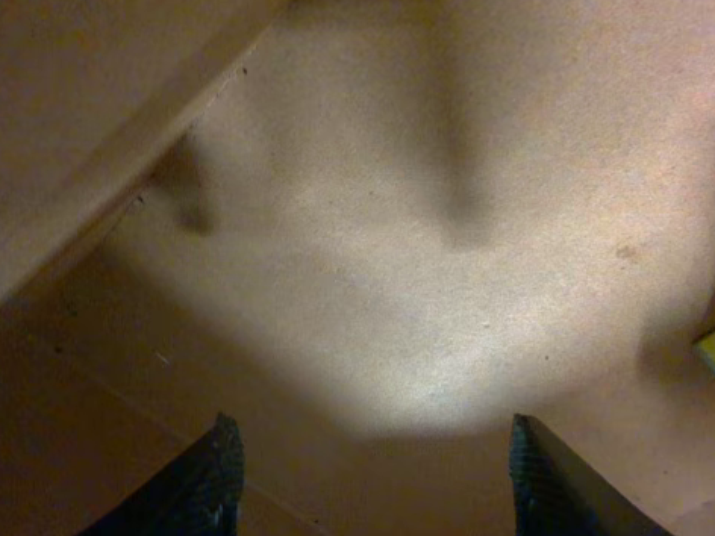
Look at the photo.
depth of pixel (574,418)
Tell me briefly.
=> Close to 137 millimetres.
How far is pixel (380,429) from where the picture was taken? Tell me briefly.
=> It's roughly 142 millimetres from the lens.
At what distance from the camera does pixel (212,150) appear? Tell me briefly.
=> It's 112 millimetres away.
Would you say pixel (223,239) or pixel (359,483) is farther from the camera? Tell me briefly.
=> Looks like pixel (359,483).
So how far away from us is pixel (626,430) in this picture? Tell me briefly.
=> Roughly 138 millimetres.
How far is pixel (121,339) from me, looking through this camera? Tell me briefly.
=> I'd say 135 millimetres.
